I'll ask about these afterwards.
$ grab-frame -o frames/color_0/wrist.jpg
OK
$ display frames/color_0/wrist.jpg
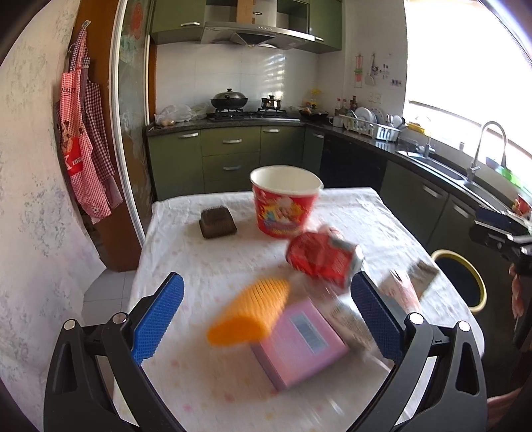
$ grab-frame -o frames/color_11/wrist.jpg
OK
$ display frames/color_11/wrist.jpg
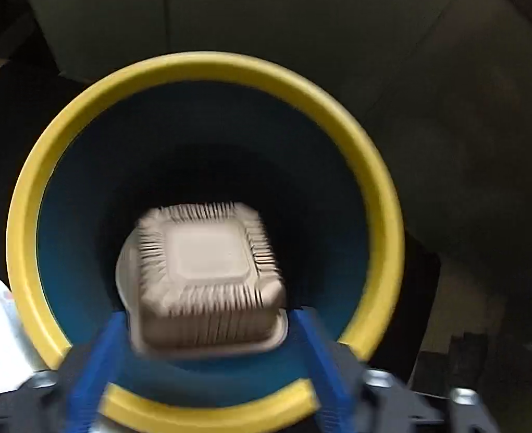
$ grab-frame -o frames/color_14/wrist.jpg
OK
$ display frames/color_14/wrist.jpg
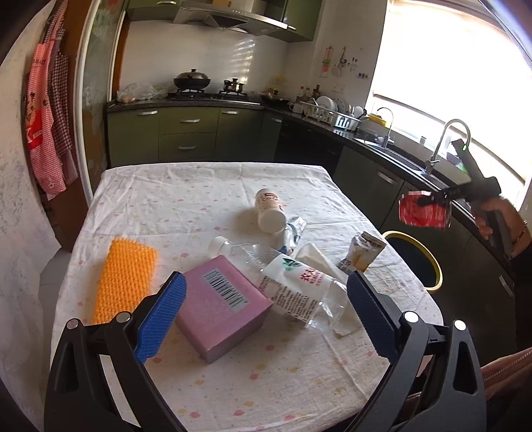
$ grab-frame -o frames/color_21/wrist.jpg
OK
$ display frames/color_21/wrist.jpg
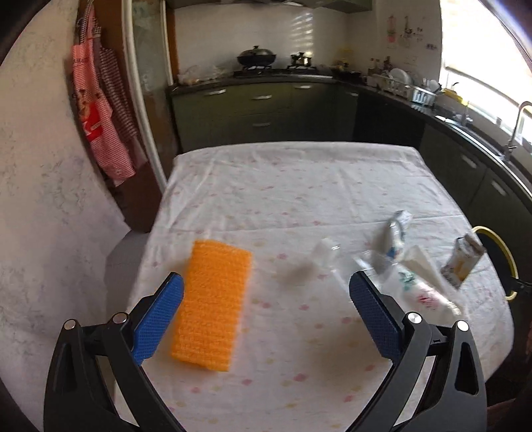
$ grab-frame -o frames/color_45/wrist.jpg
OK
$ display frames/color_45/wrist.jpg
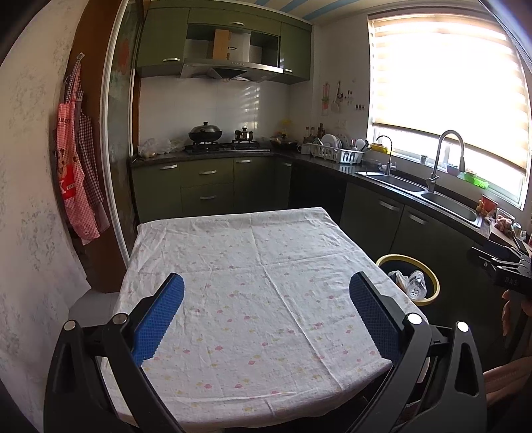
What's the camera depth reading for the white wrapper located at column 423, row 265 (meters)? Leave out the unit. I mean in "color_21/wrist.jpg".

0.194

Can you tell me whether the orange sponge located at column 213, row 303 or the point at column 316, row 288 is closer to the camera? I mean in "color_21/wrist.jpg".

orange sponge located at column 213, row 303

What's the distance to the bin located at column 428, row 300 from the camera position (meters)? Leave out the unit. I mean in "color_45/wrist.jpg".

0.366

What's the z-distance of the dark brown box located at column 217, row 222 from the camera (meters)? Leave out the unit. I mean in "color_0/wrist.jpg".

0.390

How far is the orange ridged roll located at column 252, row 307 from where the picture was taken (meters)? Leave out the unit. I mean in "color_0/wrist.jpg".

0.163

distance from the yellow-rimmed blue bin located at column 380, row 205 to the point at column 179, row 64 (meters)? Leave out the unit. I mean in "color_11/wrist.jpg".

0.168

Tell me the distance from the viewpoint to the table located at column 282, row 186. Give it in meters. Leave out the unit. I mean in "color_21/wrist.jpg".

0.344

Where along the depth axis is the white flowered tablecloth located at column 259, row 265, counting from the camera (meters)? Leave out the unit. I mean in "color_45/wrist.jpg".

0.445

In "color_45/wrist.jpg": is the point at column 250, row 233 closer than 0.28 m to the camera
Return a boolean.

false

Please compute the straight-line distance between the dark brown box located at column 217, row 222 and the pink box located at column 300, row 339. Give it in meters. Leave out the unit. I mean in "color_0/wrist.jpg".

0.272

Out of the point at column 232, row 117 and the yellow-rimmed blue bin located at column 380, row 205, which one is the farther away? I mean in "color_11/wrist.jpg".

point at column 232, row 117

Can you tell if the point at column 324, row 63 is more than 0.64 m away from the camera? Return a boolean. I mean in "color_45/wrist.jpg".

true

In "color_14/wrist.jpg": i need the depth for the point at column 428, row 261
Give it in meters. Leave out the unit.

0.459

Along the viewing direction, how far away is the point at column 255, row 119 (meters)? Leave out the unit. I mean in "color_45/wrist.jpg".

2.074

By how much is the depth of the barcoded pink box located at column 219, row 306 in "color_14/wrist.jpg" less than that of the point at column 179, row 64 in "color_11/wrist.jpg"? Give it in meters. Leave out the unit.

0.039

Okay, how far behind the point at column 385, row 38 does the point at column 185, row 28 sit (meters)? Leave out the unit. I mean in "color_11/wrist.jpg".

0.123

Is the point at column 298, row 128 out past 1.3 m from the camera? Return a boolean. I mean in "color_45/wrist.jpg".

true

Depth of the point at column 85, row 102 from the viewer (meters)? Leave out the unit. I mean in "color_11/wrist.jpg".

0.178

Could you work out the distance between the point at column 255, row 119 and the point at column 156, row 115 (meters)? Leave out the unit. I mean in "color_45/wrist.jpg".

1.071

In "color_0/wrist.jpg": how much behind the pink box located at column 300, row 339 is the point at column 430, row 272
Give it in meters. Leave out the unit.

0.064

